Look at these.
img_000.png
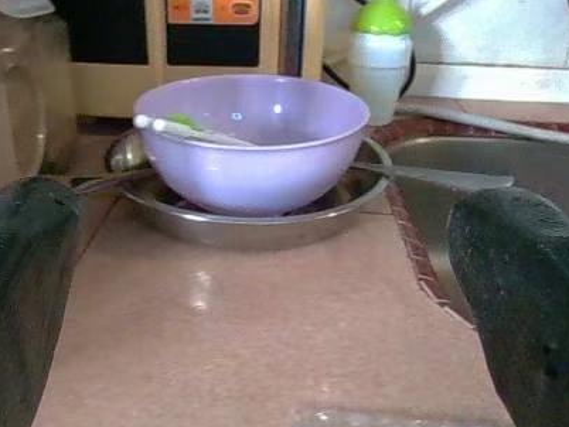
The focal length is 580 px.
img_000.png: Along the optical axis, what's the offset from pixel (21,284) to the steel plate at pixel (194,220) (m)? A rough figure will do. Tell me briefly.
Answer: 0.23 m farther.
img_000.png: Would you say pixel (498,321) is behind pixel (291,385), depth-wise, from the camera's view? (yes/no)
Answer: No.
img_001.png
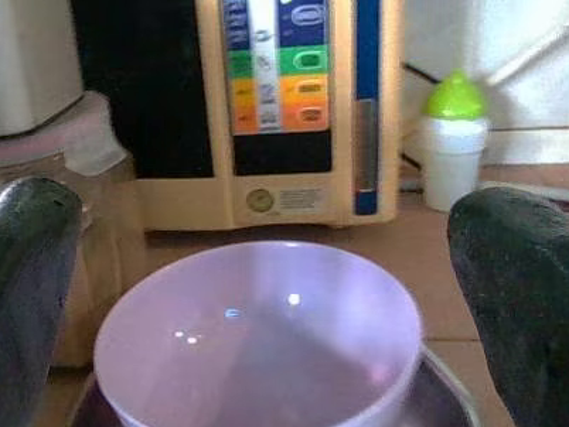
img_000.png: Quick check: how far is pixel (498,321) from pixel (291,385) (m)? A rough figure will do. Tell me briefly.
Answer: approx 0.17 m
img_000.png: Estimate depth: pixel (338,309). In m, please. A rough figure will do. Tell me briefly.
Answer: Maybe 0.29 m.
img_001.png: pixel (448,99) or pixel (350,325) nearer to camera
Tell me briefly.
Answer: Looks like pixel (350,325).
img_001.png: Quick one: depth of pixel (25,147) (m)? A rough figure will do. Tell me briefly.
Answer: Close to 0.28 m.
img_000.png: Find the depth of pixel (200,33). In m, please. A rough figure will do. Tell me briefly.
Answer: 0.42 m or so.
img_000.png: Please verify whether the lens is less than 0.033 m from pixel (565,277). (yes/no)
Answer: No.
